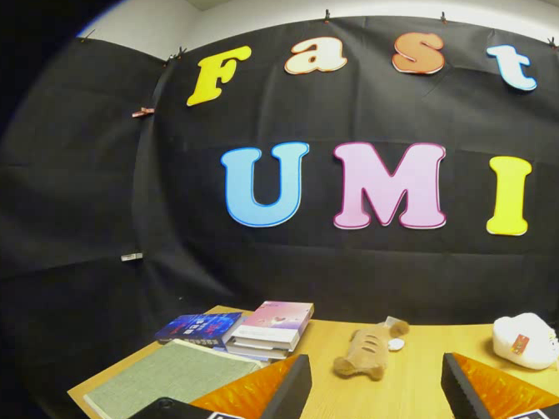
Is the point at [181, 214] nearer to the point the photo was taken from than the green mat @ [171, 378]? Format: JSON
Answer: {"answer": false}
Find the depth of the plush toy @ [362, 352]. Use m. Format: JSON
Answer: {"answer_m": 0.487}
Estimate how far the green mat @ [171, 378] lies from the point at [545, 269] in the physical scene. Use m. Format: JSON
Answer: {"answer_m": 1.203}
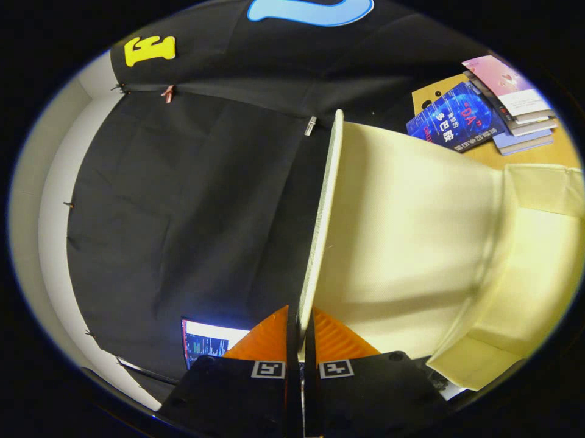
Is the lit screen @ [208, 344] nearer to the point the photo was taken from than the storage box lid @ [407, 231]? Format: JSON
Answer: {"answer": false}
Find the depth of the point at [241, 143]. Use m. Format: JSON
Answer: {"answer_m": 0.730}
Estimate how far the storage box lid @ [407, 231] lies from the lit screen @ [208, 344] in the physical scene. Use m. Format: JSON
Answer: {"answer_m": 0.852}
